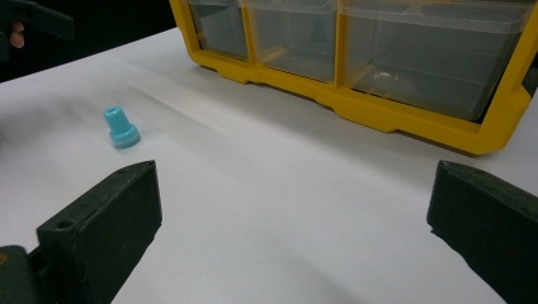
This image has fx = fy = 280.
real length of the plug (centimeters) ... 3.9
the plug z distance from camera (centimeters) ... 26.1
